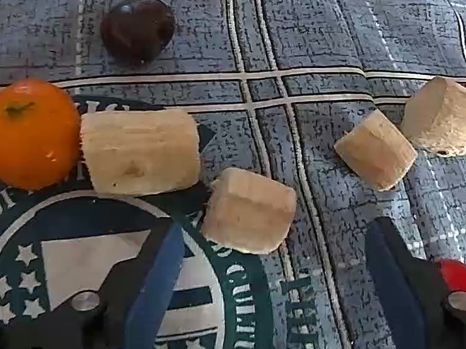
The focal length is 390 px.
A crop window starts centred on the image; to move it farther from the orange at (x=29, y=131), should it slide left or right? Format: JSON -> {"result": "right"}
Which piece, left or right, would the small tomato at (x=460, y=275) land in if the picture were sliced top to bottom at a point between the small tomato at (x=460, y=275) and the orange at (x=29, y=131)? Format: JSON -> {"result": "right"}
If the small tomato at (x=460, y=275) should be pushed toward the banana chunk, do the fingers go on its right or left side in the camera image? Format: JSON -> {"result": "right"}
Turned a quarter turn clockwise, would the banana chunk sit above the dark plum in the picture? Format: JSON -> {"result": "no"}
